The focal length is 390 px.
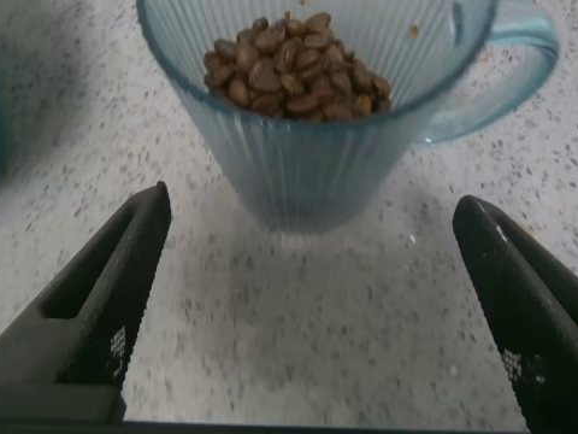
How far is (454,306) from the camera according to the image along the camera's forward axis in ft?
0.569

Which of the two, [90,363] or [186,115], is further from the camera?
[186,115]

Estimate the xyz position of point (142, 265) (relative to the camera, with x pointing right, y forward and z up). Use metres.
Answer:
(-0.038, 0.101, -0.013)

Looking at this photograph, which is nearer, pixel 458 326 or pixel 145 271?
pixel 145 271

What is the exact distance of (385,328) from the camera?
0.559 feet

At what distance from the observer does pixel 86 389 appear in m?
0.061

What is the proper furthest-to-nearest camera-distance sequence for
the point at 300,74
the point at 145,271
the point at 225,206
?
the point at 225,206 → the point at 300,74 → the point at 145,271

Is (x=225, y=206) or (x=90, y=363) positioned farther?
(x=225, y=206)

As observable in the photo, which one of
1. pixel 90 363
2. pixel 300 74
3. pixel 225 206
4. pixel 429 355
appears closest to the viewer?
pixel 90 363

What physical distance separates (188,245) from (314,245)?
0.059m

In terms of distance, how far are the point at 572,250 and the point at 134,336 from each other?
0.625 ft

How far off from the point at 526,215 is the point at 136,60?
0.216 meters

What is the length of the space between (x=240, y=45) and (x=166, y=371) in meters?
0.134

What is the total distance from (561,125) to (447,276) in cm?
10.3

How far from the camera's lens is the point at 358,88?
0.144 metres

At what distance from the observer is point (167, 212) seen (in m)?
0.122

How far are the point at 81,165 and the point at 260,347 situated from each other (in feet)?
0.415

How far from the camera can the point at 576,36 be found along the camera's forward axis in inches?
8.70

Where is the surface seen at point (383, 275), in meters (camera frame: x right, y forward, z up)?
(0.043, 0.178, -0.026)

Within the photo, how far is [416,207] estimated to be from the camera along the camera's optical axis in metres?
0.188

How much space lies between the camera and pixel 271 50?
0.455 ft

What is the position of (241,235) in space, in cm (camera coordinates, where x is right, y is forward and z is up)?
(-2.2, 18.3, -0.9)

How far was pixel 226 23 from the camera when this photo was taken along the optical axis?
0.138 m
